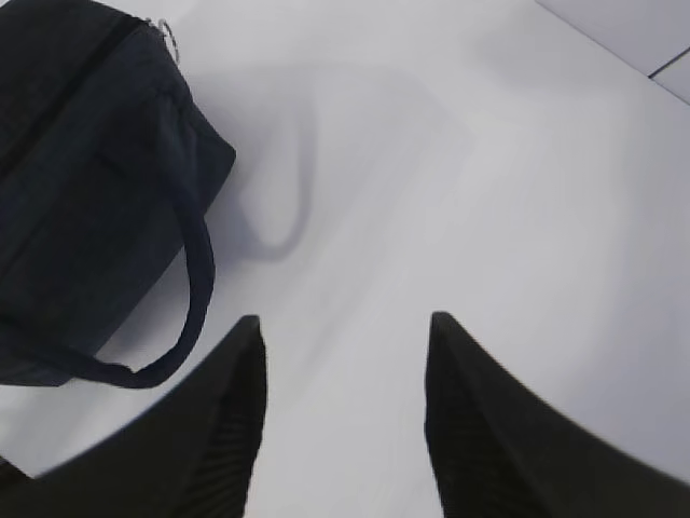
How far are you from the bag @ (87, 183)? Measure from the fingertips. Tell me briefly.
The gap from the gripper tips to the bag @ (87, 183) is around 219 millimeters.
